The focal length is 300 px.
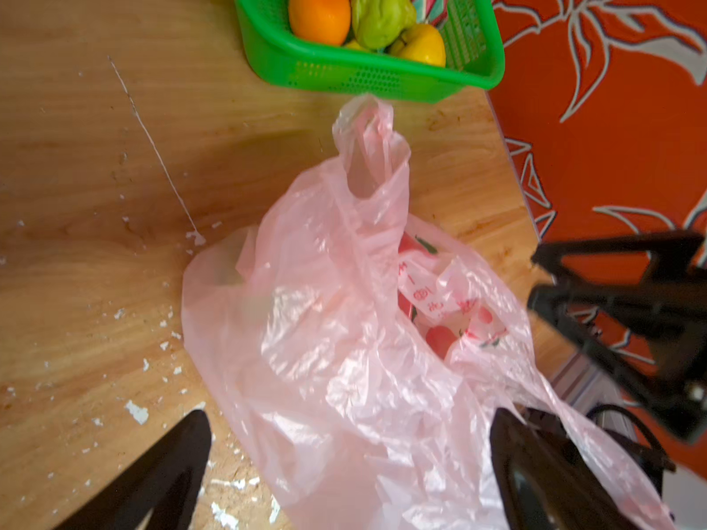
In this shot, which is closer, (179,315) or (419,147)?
(179,315)

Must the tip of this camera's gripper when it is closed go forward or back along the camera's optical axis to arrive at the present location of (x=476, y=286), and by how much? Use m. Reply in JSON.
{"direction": "forward", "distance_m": 0.170}

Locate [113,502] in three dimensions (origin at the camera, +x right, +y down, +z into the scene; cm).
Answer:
(-5.2, 4.8, 6.3)

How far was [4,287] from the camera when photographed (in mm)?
206

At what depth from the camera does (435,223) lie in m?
0.433

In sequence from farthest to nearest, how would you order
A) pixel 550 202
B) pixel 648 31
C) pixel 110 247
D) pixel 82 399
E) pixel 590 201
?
1. pixel 550 202
2. pixel 590 201
3. pixel 648 31
4. pixel 110 247
5. pixel 82 399

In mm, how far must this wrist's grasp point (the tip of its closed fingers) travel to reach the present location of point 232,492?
232

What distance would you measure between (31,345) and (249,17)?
11.42 inches

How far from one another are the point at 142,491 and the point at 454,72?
43.5 cm

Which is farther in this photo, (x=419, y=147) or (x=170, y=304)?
(x=419, y=147)

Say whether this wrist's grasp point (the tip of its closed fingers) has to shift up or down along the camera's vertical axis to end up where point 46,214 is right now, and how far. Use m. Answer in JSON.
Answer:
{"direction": "up", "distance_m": 0.085}

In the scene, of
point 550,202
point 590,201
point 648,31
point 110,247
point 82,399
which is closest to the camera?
point 82,399

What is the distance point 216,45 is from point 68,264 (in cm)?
25.3

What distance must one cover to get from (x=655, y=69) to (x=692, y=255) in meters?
0.422

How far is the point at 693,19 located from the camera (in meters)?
0.409

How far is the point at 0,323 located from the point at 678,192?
0.812 meters

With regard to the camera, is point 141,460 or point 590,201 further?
point 590,201

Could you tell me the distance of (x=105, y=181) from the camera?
24.6 centimetres

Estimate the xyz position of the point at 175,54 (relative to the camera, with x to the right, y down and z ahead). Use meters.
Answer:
(-0.182, -0.201, 0.291)

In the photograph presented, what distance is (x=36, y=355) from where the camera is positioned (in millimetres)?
209

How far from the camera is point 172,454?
8.0 centimetres

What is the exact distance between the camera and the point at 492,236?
0.495 metres

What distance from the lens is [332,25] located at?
1.101 ft

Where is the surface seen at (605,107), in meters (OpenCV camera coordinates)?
(0.424, -0.250, 0.506)

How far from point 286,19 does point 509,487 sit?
0.457 metres

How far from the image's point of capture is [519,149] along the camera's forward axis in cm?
62.9

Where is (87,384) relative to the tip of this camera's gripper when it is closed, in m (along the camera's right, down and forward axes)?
(-0.199, 0.037, 0.124)
